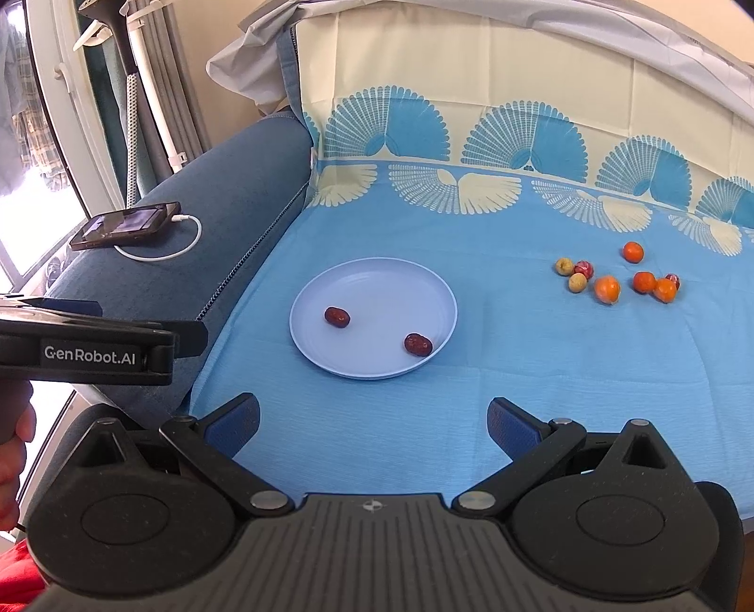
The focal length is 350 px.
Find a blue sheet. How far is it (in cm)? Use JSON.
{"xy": [537, 345], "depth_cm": 38.4}
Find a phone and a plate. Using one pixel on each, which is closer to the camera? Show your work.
Phone: pixel (121, 228), depth ~ 34.2 cm
Plate: pixel (391, 298), depth ~ 45.3 cm
Compare the depths: 34.2 < 45.3
Closer to the camera: phone
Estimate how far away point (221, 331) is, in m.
0.420
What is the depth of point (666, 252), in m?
0.470
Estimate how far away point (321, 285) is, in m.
0.468
